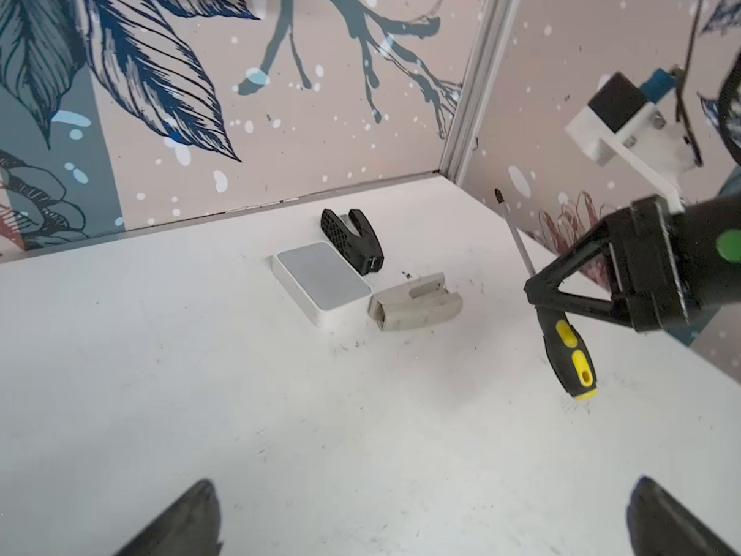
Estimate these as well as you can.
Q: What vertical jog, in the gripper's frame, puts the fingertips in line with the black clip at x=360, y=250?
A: Down 12.2 cm
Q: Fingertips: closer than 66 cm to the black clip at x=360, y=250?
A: Yes
